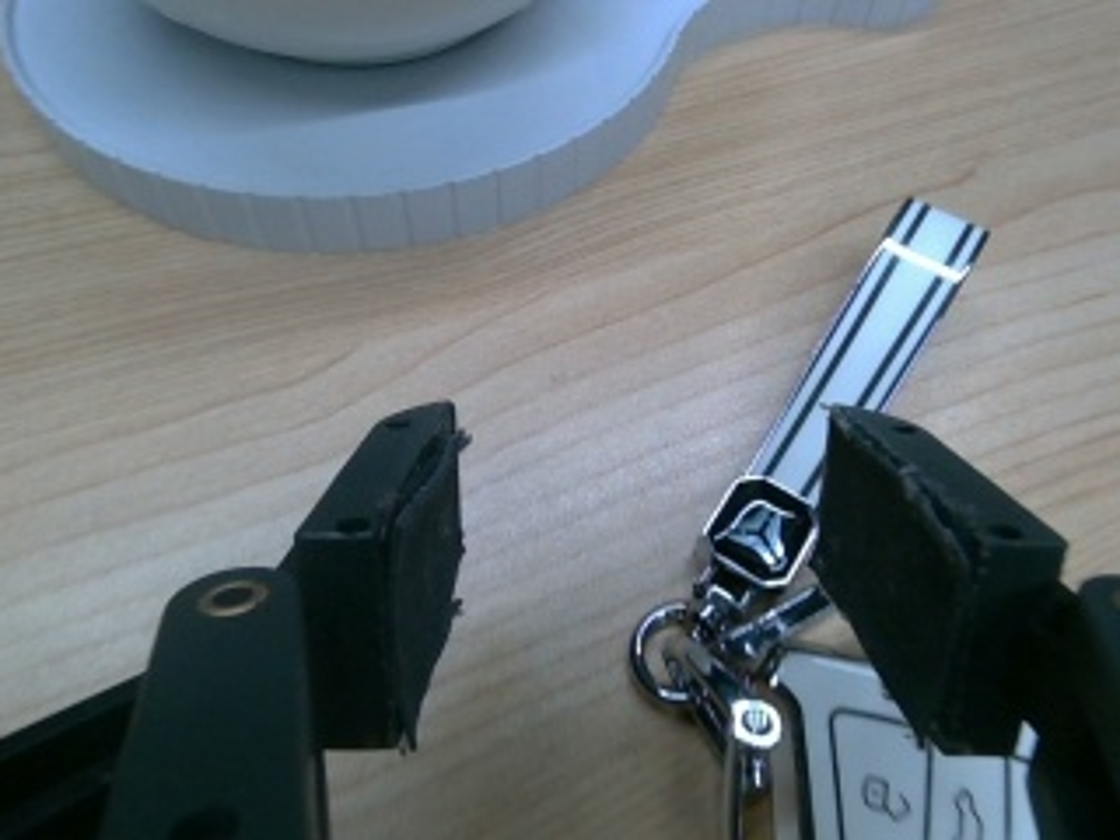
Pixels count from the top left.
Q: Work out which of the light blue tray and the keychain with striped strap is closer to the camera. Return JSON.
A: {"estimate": "keychain with striped strap"}
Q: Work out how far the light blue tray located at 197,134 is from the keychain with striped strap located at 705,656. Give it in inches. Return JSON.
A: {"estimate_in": 5.8}
